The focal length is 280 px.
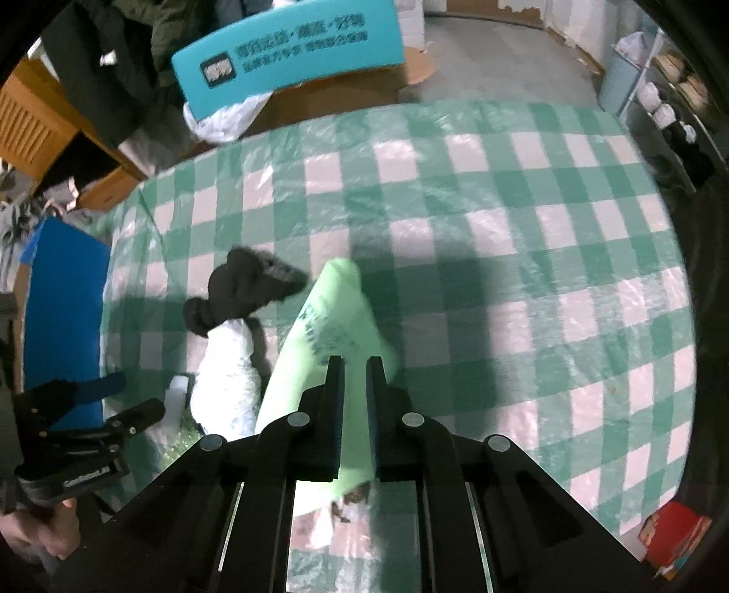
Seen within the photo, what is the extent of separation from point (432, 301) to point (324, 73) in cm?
36.8

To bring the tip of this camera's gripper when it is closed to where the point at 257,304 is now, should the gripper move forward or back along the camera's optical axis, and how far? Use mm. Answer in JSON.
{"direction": "forward", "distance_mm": 48}

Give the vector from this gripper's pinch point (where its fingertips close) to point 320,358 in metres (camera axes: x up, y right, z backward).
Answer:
(0.003, -0.018, -0.014)

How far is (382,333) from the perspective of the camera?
0.186m

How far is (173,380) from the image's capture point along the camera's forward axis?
195 millimetres

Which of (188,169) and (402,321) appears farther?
(188,169)

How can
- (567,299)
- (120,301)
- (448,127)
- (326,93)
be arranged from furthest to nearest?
(326,93)
(120,301)
(448,127)
(567,299)

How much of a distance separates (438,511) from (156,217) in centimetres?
32.2

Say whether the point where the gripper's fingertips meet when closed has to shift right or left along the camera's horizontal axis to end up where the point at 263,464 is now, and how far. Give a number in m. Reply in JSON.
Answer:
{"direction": "left", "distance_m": 0.023}

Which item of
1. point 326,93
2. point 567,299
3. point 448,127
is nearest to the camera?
point 567,299

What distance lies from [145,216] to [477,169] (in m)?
0.325

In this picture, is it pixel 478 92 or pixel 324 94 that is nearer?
pixel 324 94

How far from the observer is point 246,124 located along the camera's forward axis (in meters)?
0.360

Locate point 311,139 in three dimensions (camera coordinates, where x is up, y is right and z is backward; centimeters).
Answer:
(13.2, -3.5, -21.2)

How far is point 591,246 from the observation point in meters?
0.160

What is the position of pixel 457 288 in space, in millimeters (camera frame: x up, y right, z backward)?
(5, 71, -182)

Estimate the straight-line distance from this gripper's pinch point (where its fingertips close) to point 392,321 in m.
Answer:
0.066

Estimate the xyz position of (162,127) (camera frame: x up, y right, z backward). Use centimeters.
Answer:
(45.8, -51.9, -53.2)

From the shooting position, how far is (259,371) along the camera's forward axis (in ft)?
0.637

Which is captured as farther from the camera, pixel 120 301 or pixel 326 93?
pixel 326 93

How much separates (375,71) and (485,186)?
31.7 centimetres

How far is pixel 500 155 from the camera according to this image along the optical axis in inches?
7.30

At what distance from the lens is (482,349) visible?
0.170m

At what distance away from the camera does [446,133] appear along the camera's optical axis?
0.634 feet

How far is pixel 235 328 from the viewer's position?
0.175 metres

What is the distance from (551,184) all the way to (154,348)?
0.373 metres
